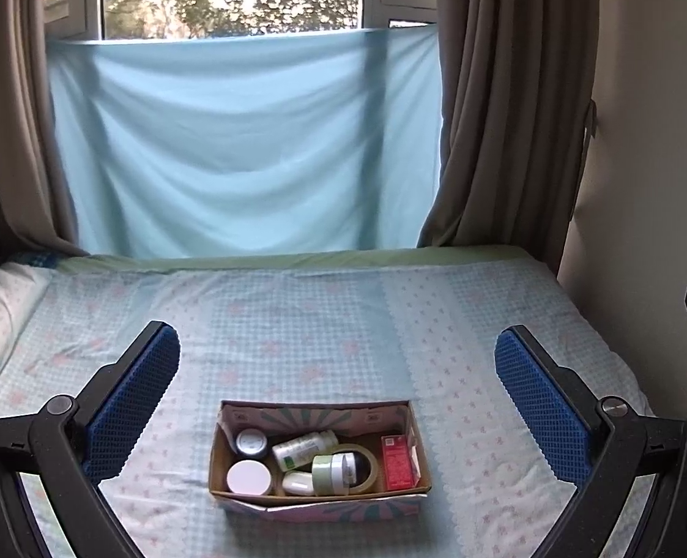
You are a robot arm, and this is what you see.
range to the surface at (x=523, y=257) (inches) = 42.7
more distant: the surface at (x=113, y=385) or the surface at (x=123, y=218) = surface at (x=123, y=218)
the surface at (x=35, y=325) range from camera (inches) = 29.9
